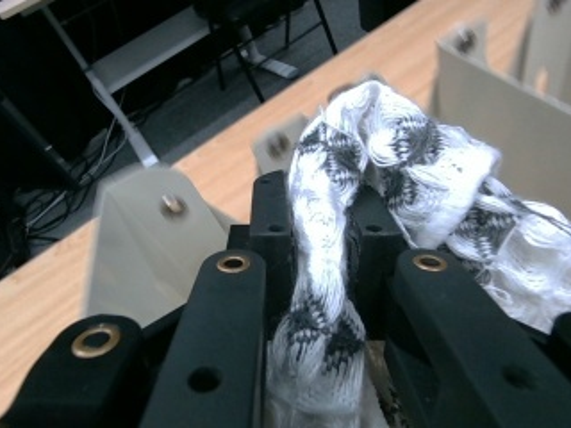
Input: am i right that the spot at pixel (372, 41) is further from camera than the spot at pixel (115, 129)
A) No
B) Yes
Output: A
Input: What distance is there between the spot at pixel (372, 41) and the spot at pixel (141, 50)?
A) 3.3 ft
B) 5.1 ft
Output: B
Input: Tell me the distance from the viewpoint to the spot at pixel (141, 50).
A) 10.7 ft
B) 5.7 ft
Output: B
